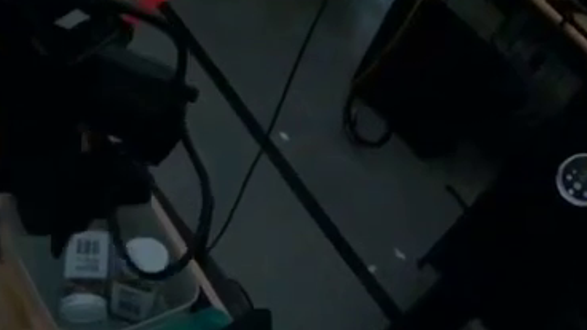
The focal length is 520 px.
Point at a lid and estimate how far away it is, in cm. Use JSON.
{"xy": [83, 305], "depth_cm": 52.6}
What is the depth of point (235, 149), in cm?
208.7
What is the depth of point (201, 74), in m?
2.27
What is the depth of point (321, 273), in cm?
190.2
